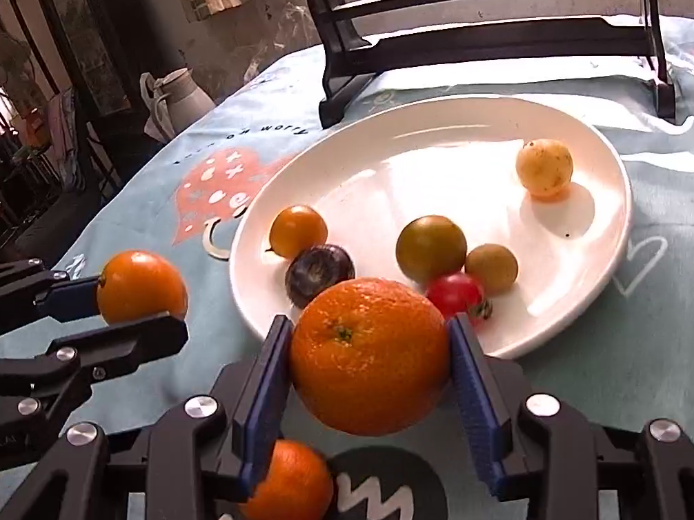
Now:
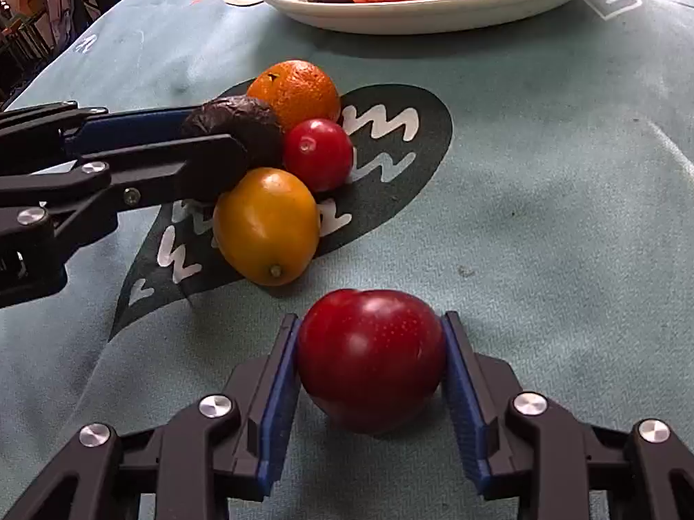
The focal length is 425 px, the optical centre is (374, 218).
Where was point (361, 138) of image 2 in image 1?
[357, 517]
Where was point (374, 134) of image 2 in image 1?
[370, 517]
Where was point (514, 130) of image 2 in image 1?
[512, 513]
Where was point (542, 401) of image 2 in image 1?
on the gripper
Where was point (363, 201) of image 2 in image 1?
out of view
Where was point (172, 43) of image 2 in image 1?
hidden
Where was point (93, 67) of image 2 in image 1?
hidden
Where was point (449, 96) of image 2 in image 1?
[446, 467]
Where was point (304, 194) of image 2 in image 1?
out of view
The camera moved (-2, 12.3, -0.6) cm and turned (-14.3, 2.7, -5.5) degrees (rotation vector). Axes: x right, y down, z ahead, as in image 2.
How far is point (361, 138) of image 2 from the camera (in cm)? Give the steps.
Same point in image 1: (357, 517)
Lens distortion: too large to triangulate
Depth ≈ 18.5 cm
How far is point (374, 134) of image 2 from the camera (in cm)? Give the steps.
Same point in image 1: (370, 517)
Lens distortion: too large to triangulate
Depth ≈ 18.3 cm
